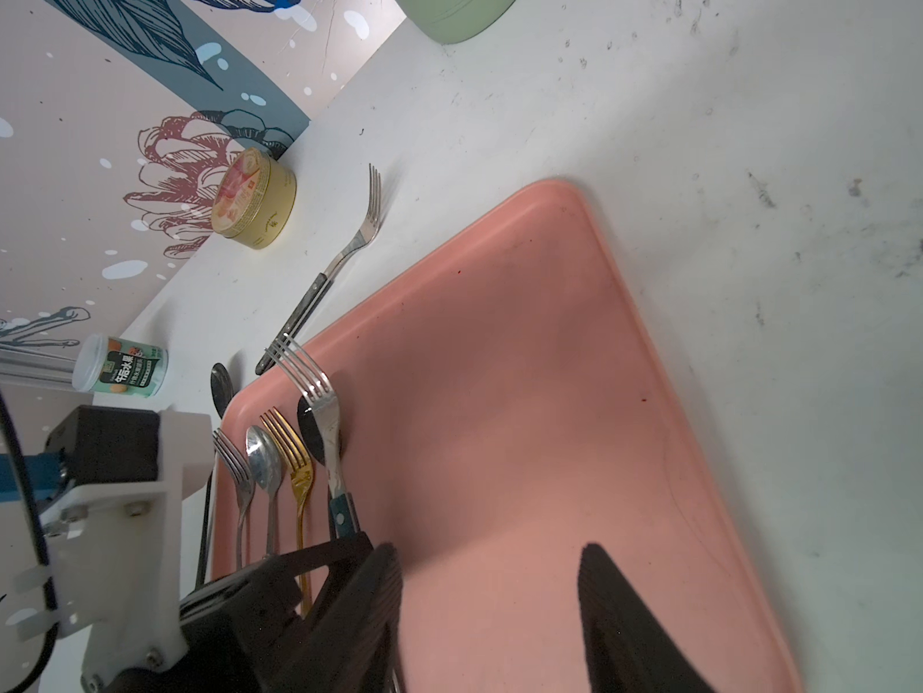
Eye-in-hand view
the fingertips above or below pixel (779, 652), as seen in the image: Above.
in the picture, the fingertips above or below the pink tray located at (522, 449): Below.
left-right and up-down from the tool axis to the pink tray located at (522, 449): 1.9 cm to the right / 5.6 cm down.
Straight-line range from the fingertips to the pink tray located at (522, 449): 12.0 cm.
